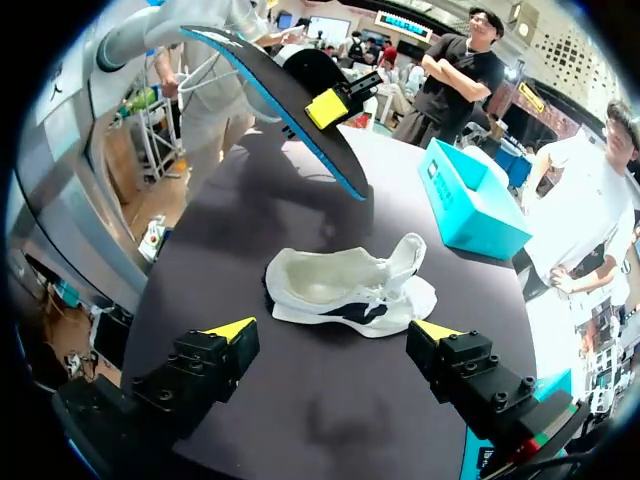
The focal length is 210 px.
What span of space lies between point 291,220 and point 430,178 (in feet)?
1.508

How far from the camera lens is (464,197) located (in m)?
0.429

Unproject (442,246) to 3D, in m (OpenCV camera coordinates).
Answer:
(0.280, 0.001, 0.493)

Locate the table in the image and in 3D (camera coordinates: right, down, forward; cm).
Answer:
(251, 230), at (-16.8, -3.2, 40.6)

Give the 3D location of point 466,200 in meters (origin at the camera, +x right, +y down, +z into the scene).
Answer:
(0.315, -0.108, 0.421)

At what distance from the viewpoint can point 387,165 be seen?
670 millimetres

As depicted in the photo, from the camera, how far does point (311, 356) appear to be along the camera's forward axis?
291 millimetres

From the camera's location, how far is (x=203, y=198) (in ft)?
1.406

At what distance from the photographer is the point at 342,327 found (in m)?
0.329

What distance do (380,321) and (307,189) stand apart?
357mm

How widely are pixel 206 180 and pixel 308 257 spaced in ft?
1.301

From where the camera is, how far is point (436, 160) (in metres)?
0.570

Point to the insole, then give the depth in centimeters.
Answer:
(285, 95), 11.5 centimeters

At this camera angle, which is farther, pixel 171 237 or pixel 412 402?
pixel 171 237

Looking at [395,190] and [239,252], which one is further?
[395,190]

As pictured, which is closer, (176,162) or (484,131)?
(176,162)

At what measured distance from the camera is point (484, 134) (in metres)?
2.567

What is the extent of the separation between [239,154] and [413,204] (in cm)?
54.2

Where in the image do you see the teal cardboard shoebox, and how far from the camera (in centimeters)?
[475, 205], 39.5 centimeters

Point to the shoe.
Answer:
[340,290]

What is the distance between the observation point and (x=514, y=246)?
1.531 ft
